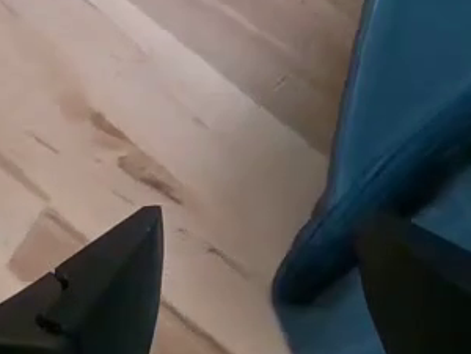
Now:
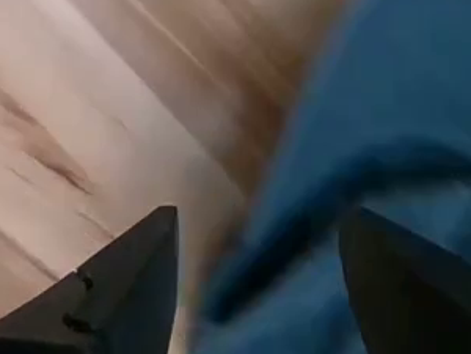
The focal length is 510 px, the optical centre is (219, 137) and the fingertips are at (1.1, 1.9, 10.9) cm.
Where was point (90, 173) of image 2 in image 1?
[182, 182]
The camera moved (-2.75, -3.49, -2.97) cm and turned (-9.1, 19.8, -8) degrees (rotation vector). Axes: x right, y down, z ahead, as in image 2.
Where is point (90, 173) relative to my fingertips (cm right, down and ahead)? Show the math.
Match in image 1: (182, 182)
Lens distortion: small
Corrected for the turn = (182, 182) rotated by (9.1, -19.8, 8) degrees = (-8, 81)
Shift in x = -8 - 90 = -98 px
Pixels from centre = -8 - 219 = -227 px
Depth = (focal length * move right - pixels from centre * move ahead) / shift = (510 * (-2.75) - (-227) * (-2.97)) / (-98) = (-1402.5 - 674.19) / (-98) = -2076.69 / (-98) = 21.2 cm
Right of the camera = (x - centre x) * depth / focal length = (90 - 219) * 21.2 / 510 = -5.4 cm
Down from the camera = (y - centre y) * depth / focal length = (173 - 137) * 21.2 / 510 = 1.5 cm
Offset = (right, down, depth) - fingertips = (-5.4, 1.5, 21.2) - (1.1, 1.9, 10.9) = (-6.5, -0.4, 10.3) cm
Between the fingers? no
